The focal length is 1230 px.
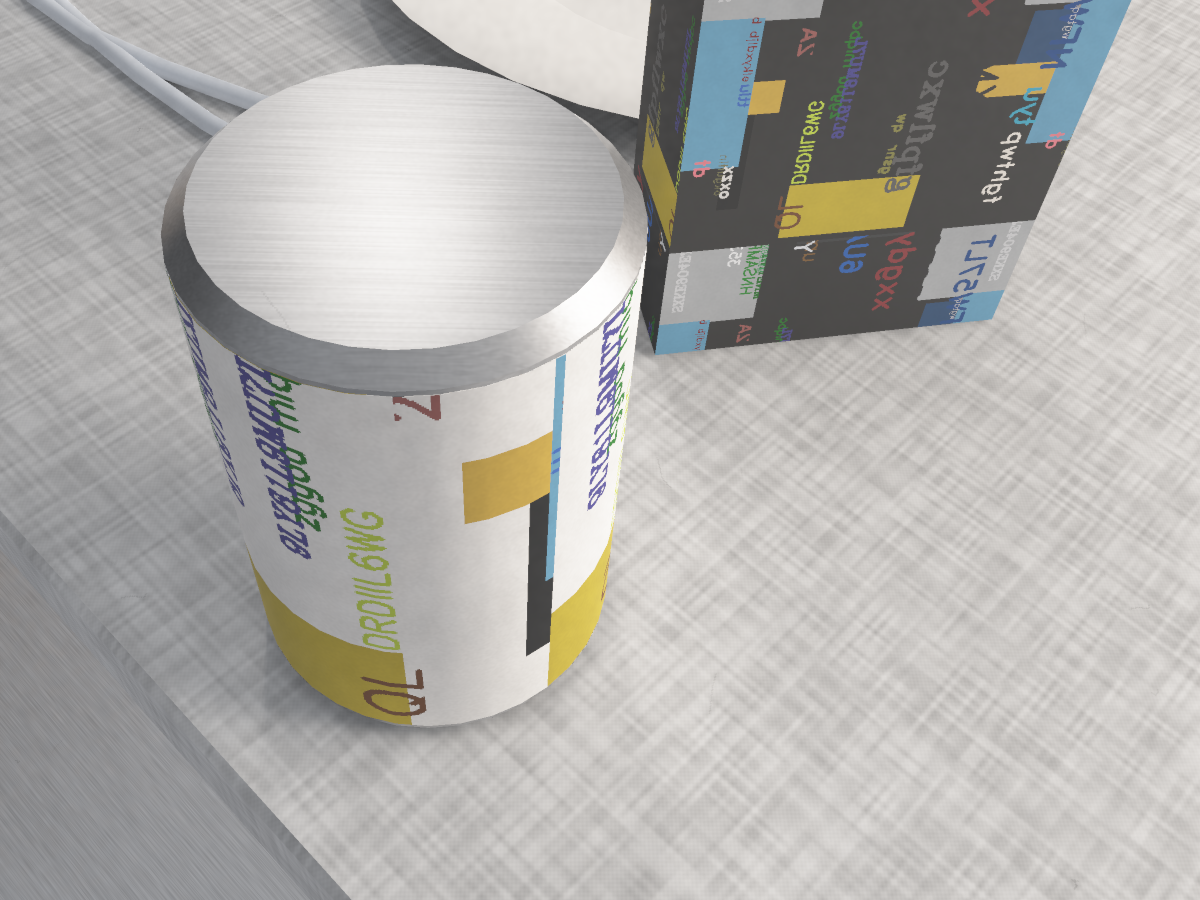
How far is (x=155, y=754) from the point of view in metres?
1.115

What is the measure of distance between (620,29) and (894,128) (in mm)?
158

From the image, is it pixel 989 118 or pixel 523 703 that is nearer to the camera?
pixel 523 703

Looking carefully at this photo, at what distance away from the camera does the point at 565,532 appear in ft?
0.696

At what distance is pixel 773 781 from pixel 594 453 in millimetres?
88

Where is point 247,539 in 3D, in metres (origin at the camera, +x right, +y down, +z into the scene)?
(-0.064, 0.016, 0.224)

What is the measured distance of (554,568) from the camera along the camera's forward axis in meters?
0.218

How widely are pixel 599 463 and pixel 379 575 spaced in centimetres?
4.1

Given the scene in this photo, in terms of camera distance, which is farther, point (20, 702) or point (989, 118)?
point (20, 702)

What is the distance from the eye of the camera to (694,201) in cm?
28.0

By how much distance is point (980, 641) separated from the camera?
0.890 feet

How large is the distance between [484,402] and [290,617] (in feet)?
0.265

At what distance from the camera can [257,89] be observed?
38.0 centimetres

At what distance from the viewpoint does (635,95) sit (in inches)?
14.45

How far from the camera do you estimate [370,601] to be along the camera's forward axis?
0.210 metres

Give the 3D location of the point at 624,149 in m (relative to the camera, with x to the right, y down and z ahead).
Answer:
(0.007, -0.091, 0.372)

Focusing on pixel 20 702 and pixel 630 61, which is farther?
pixel 20 702
